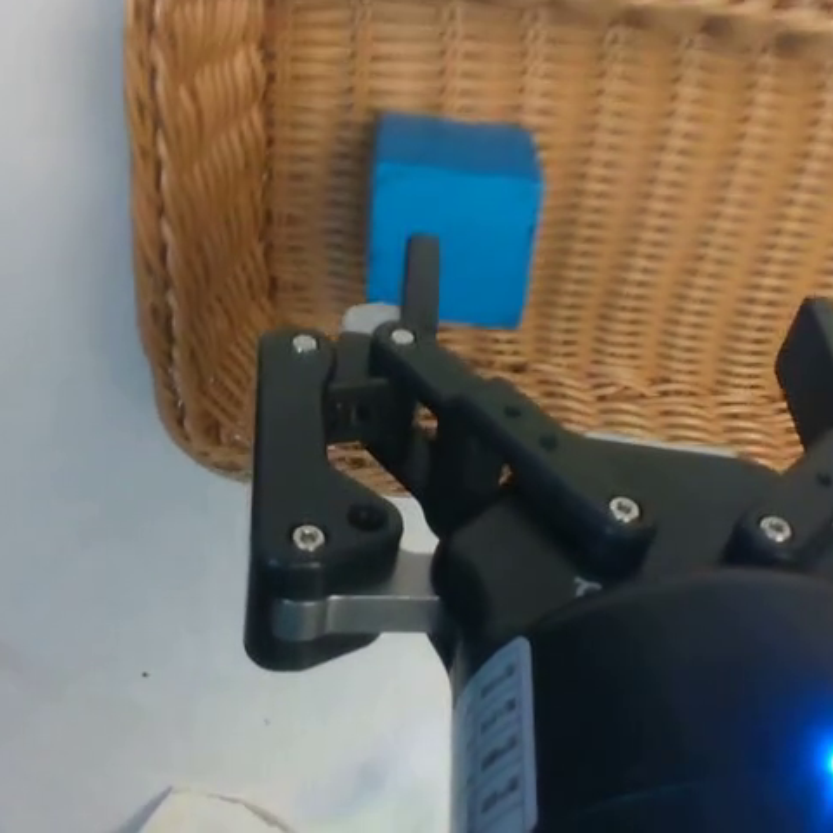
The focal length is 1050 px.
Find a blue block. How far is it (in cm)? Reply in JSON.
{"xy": [460, 183], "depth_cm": 30.5}
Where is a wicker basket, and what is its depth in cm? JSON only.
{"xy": [750, 155], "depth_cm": 35.9}
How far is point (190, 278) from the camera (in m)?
0.34
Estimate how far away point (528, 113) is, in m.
0.35
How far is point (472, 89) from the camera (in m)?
0.34
